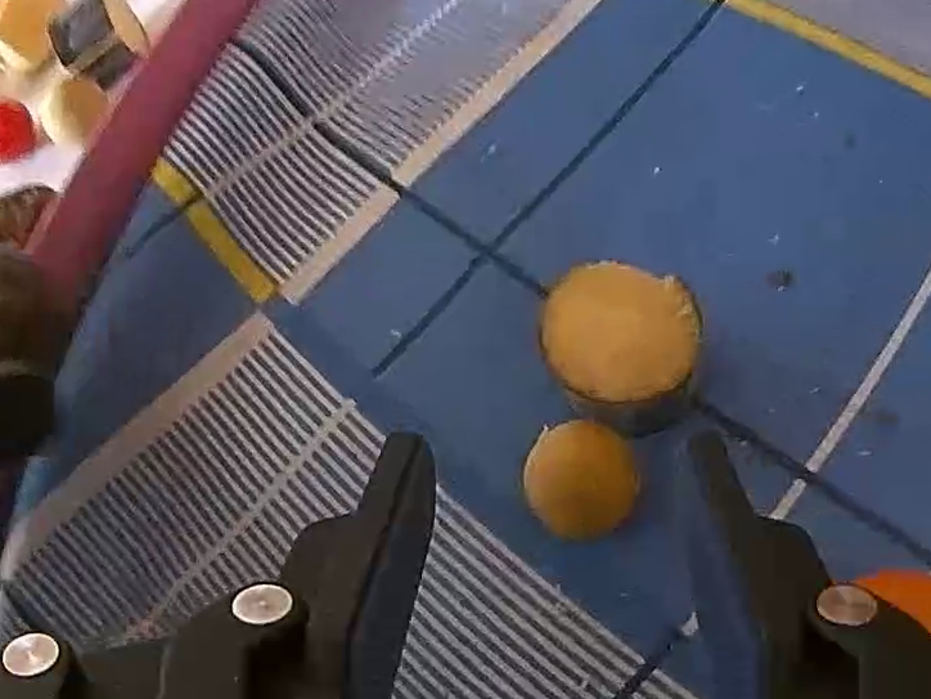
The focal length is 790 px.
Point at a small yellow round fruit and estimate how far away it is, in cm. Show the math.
Pixel: (579, 467)
Endpoints: (524, 479), (638, 479)
Span in pixels = 638 - 524 = 114 px
Actual span ≈ 2.3 cm
Distance = focal length · actual span / span in pixels = 790 · 2.3 / 114 = 15.9 cm
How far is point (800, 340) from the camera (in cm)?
17.5
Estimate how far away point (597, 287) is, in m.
0.164
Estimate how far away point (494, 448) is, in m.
0.175
